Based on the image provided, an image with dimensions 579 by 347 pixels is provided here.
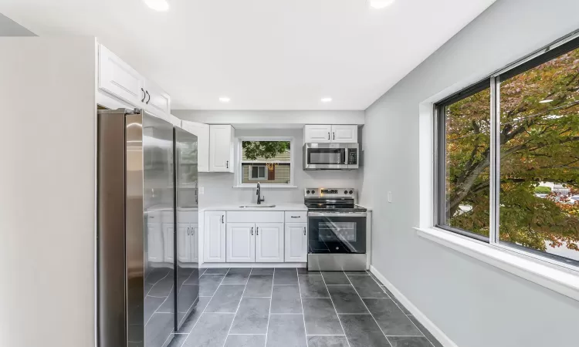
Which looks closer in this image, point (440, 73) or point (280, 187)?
point (440, 73)

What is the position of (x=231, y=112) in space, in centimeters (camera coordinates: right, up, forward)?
(-89, 94, 372)

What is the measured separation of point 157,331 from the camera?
167 cm

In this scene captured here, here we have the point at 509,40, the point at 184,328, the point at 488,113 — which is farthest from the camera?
the point at 184,328

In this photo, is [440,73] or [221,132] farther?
[221,132]

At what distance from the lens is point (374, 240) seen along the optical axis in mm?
3297

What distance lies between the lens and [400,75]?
245 centimetres

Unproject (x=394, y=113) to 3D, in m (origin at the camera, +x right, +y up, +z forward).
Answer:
(1.18, 0.67, 2.72)

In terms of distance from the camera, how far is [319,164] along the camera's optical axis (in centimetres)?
376

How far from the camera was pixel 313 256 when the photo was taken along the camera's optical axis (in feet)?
11.1

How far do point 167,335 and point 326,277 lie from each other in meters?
1.96

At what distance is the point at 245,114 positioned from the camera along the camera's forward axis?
12.2 feet

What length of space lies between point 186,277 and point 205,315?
0.45 meters

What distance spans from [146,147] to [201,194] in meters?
2.69

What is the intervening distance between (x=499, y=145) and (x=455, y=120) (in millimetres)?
543

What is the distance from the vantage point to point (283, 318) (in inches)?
88.5

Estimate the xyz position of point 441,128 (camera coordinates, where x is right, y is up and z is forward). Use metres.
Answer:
(1.36, 0.40, 2.18)

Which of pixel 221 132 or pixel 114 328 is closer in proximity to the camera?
pixel 114 328

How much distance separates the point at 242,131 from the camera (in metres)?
4.15

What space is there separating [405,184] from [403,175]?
0.11 meters

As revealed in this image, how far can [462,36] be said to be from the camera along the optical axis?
1.67m

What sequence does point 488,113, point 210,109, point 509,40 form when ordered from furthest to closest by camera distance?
point 210,109 → point 488,113 → point 509,40

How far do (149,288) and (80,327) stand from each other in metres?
0.37
